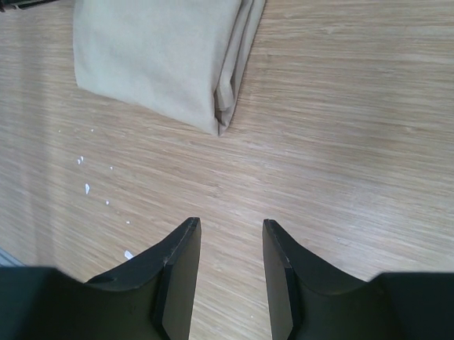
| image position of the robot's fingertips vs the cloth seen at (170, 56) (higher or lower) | lower |
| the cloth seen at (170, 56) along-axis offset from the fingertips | 19.3 centimeters |
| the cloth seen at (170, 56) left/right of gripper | left |
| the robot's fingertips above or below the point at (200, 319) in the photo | above |
